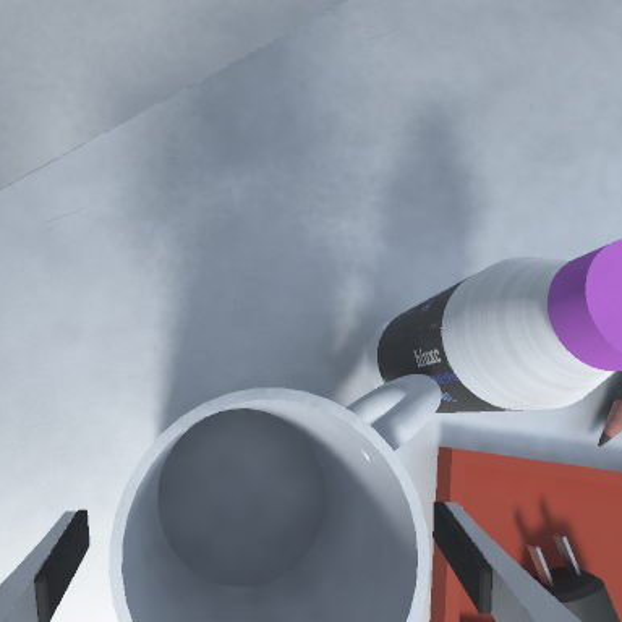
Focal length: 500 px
* **left or right from the jaws to the bottle:** right
* **the mug forward offset from the jaw tips along the gripper's axis (m):** 0.098
* **pre-approach end effector alignment for the plug (m; use signs: + is right and down):** [+0.127, +0.074]
* **left/right shift for the mug (m; count right as positive):** +0.010
